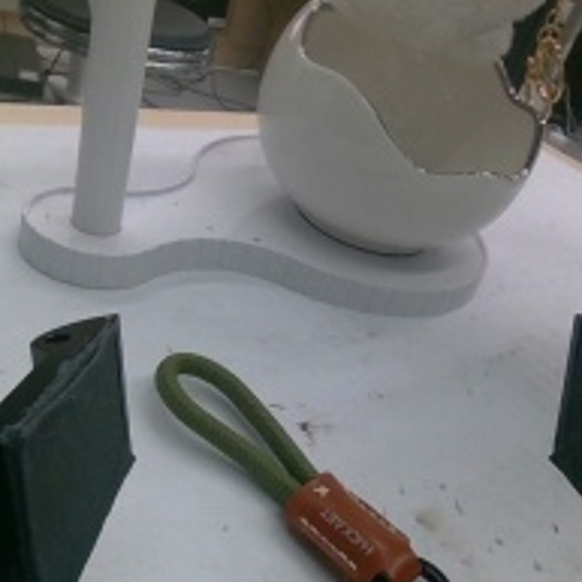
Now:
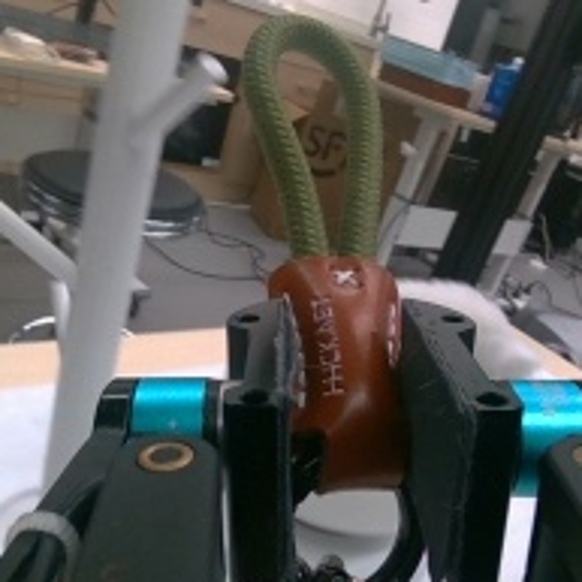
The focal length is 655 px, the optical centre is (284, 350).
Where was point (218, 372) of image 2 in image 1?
[246, 134]
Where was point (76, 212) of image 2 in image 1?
[83, 40]
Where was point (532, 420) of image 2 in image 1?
on the gripper
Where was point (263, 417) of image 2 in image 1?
on the gripper
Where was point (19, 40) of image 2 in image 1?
out of view
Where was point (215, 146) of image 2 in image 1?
[221, 3]
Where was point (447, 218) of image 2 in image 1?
hidden
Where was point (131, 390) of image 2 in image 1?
on the gripper
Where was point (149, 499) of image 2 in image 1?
on the gripper
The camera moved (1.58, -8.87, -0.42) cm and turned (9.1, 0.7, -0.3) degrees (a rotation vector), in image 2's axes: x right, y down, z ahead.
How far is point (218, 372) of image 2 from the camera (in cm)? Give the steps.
Match in image 1: (246, 134)
Lens distortion: small
Without the rotation = (246, 134) rotated by (-9.1, -0.7, 0.3) degrees = (240, 244)
Parallax in y = 244 - 372 = -128 px
Pixels from centre = 244 - 350 = -106 px
Depth = (focal length * move down - pixels from centre * move ahead) / parallax = (655 * (-8.87) - (-106) * (-0.42)) / (-128) = (-5809.85 - 44.52) / (-128) = -5854.37 / (-128) = 45.7 cm
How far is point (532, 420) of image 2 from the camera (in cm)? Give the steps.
Match in image 1: it moves with the camera, so can't triangulate
Depth ~ 8.2 cm
